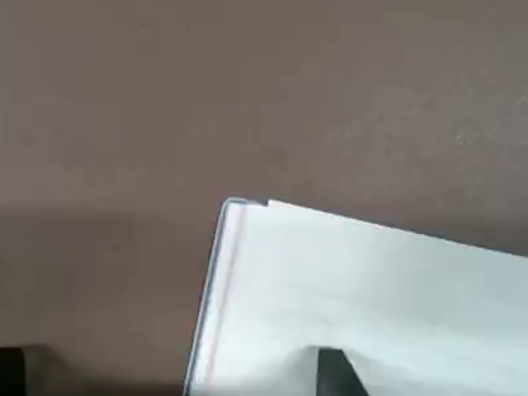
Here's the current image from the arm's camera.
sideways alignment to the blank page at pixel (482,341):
0.087 m to the right
